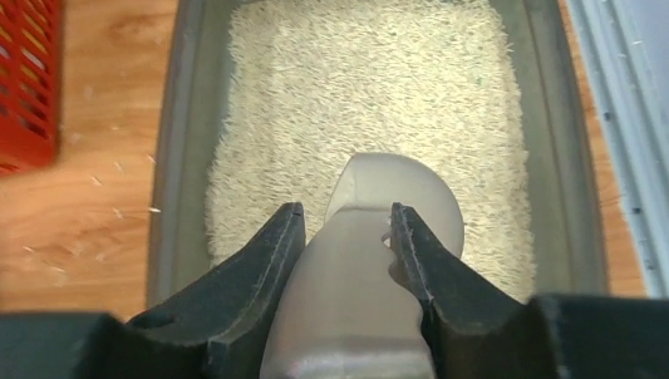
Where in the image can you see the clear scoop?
(388, 191)

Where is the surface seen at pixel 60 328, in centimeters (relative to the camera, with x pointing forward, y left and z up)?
(3.5, 1.7, -0.9)

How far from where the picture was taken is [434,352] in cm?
6.3

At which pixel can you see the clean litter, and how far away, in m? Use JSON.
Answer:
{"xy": [369, 72], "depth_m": 0.415}

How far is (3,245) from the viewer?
0.42 metres

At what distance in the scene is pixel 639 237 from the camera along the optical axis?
1.248 ft

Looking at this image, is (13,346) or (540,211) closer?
(13,346)

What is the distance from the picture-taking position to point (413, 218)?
131 mm

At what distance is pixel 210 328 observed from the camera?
72mm

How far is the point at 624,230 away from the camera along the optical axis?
0.37 meters

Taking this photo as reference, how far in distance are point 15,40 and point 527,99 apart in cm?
37.0

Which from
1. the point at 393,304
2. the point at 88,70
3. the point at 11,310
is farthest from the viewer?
the point at 88,70

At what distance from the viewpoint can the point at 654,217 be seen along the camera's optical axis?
1.260 feet

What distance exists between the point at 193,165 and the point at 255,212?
62mm

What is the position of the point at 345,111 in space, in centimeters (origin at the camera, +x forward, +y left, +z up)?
(40.6, -0.9, 6.0)

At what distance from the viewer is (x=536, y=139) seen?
1.187ft

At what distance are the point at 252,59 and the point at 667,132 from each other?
1.056 feet

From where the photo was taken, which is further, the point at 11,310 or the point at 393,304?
the point at 11,310

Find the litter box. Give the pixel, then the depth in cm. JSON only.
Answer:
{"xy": [181, 109], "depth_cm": 34.9}

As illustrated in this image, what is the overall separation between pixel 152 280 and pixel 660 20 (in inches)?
15.49
